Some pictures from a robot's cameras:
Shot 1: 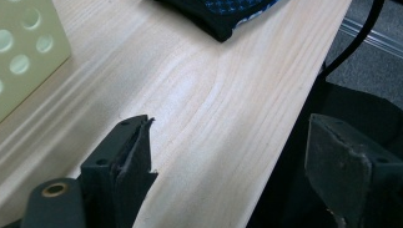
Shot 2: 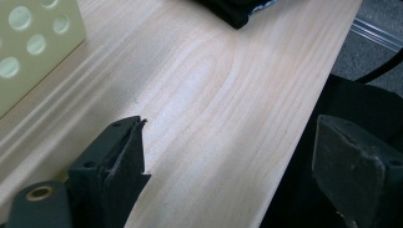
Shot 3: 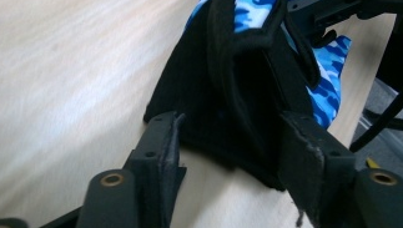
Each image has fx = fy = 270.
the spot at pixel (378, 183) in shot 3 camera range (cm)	6.0
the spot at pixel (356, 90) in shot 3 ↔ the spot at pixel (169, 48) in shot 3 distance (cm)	12.5
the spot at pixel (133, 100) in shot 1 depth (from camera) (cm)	14.5
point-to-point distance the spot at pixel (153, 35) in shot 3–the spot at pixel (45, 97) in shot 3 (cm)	5.6
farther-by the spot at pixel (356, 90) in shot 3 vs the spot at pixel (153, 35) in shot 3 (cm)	4.2
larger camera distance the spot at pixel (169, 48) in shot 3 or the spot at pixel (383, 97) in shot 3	spot at pixel (383, 97) in shot 3
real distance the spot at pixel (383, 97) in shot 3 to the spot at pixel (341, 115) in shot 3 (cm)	143.4
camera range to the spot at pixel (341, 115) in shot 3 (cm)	15.9
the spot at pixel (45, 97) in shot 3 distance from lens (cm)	10.2
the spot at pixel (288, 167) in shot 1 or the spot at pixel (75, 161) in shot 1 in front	spot at pixel (75, 161) in shot 1
